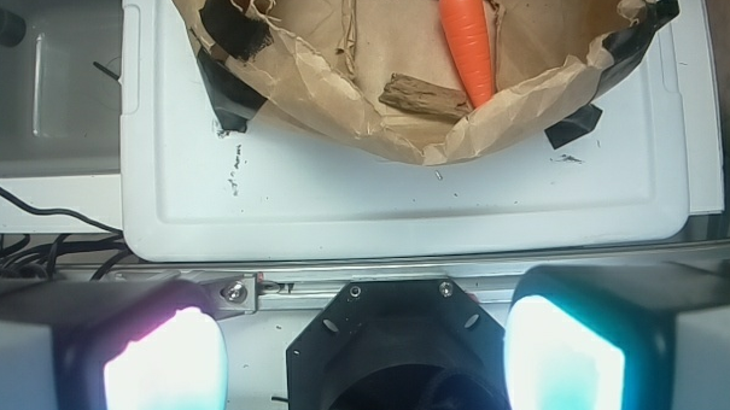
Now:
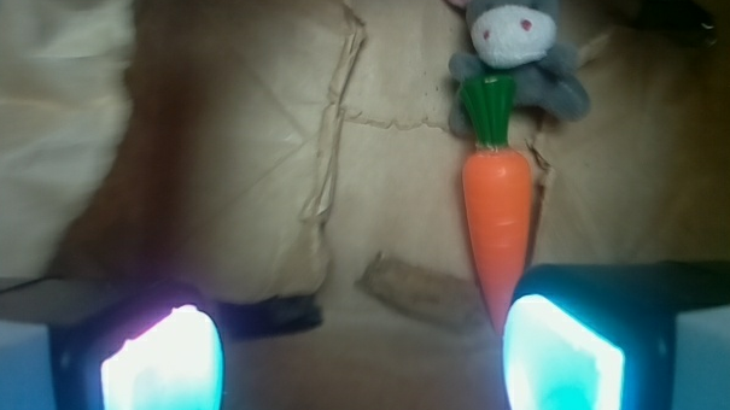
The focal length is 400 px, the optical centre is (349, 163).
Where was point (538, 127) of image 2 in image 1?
out of view
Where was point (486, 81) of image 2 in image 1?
out of view
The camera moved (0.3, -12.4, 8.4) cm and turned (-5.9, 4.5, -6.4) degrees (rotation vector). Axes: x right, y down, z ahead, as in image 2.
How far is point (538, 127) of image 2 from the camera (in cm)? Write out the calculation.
In image 1: out of view, so can't triangulate
Depth by eye ≈ 17.7 cm
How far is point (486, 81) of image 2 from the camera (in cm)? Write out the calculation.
In image 1: out of view, so can't triangulate
Depth by eye ≈ 14.7 cm
